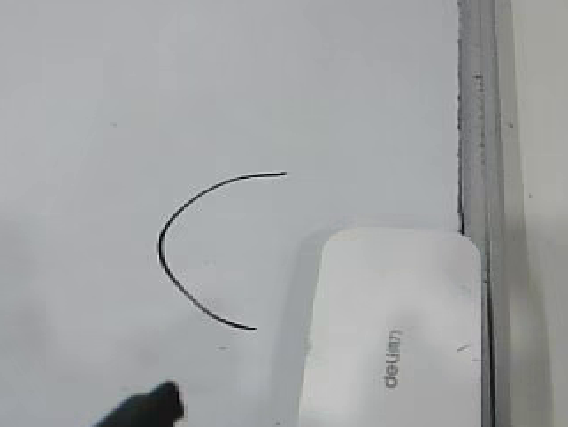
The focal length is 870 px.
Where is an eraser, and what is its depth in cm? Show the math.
Position in the image: (386, 397)
Edges: (300, 397), (482, 405)
Size in pixels = √((482 − 300)² + (405 − 397)²) = 182 px
True size ≈ 6.0 cm
Depth = focal length × true size / size in pixels = 870 × 6.0 / 182 = 28.7 cm
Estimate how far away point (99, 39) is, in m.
0.436
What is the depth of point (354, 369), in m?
0.294
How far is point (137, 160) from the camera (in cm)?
39.0
